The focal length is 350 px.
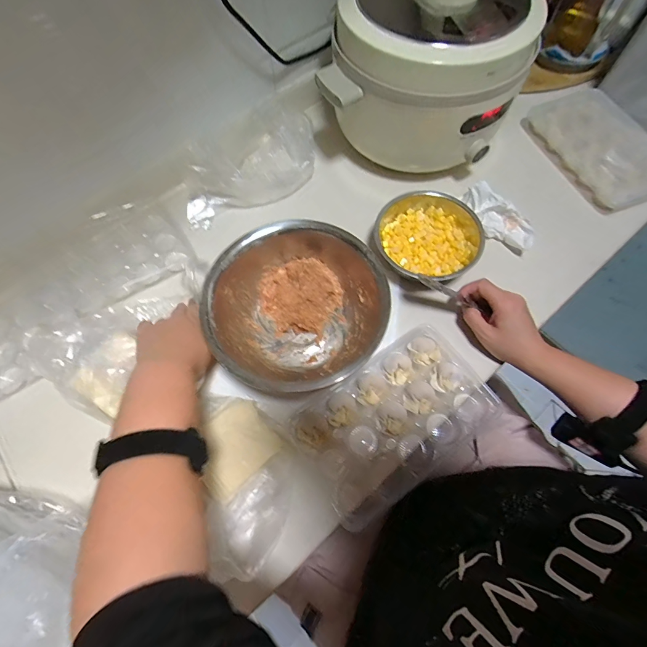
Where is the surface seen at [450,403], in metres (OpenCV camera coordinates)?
(0.152, 0.096, 0.421)

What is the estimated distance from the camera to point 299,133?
0.576 metres

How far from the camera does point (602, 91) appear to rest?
55.6 centimetres

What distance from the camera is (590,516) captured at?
0.231 metres

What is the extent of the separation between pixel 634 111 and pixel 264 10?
570mm

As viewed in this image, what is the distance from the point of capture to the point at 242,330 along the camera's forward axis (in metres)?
0.464

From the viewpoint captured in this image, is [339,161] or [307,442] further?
[339,161]

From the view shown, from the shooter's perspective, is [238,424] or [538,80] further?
[538,80]

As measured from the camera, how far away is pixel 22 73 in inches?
16.34

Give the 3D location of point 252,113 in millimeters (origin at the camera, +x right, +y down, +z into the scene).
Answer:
(-116, -342, 572)

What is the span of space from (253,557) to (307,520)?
2.54 inches

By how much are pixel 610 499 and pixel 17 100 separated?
2.329 ft

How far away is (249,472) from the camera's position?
0.395 m

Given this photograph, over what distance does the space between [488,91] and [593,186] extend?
244 millimetres

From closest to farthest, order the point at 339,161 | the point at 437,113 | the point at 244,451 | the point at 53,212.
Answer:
the point at 244,451
the point at 437,113
the point at 53,212
the point at 339,161

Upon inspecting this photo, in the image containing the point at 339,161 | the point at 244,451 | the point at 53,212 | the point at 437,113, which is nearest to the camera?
the point at 244,451

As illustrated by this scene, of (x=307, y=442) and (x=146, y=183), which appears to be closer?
(x=307, y=442)

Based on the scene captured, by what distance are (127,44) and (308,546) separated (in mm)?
624

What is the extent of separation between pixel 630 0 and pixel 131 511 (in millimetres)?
943

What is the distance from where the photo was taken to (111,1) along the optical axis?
0.399 m

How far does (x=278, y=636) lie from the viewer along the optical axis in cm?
45.9

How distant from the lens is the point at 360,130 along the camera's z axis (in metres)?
0.518

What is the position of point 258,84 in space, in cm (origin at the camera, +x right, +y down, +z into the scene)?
(-10.1, -37.1, 54.7)
